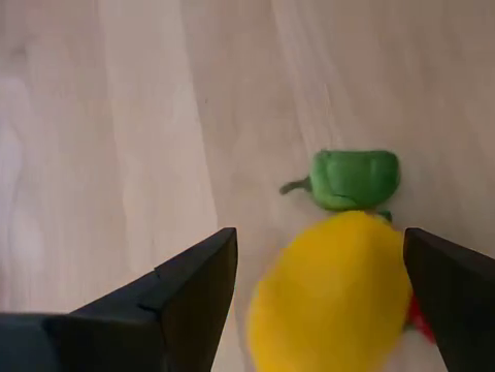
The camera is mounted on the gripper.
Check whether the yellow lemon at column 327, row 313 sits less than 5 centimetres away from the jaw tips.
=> Yes.
